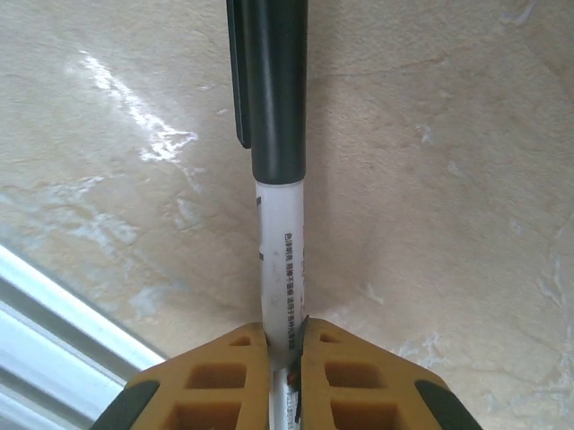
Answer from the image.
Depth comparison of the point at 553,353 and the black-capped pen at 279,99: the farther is the point at 553,353.
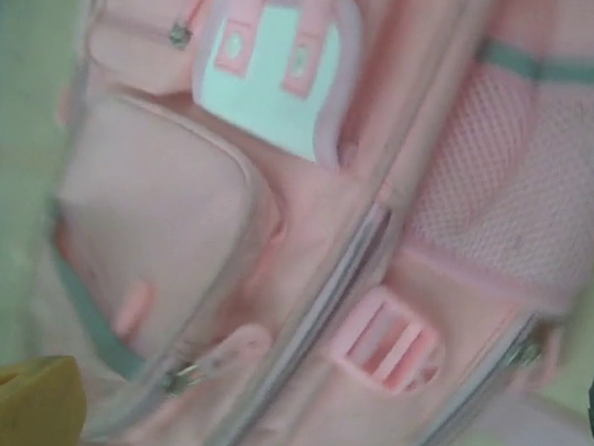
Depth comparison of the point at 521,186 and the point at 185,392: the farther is the point at 185,392.
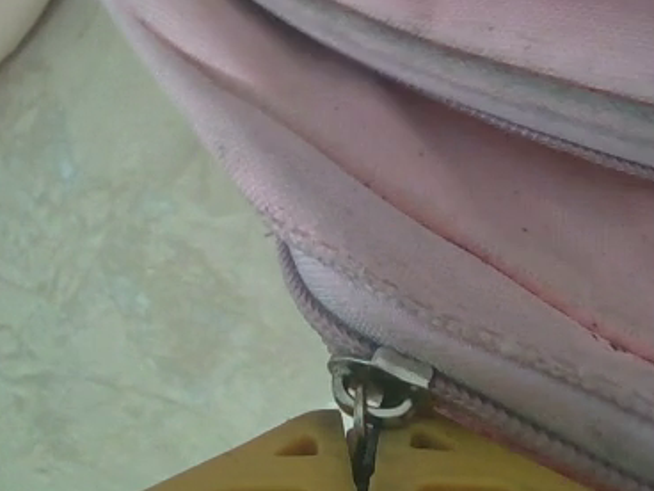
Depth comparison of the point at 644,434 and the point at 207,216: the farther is the point at 207,216.
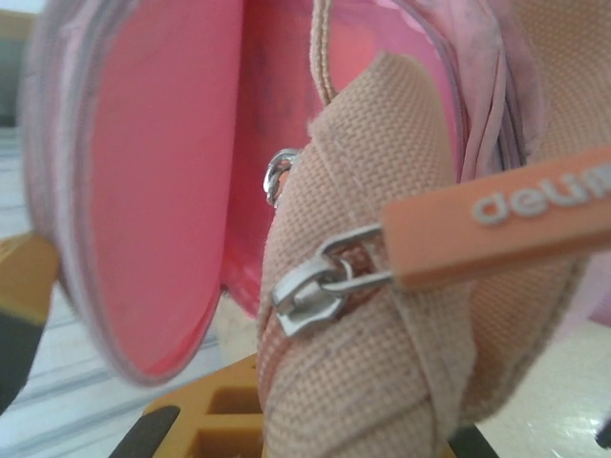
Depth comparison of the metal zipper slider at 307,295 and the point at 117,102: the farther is the point at 117,102.
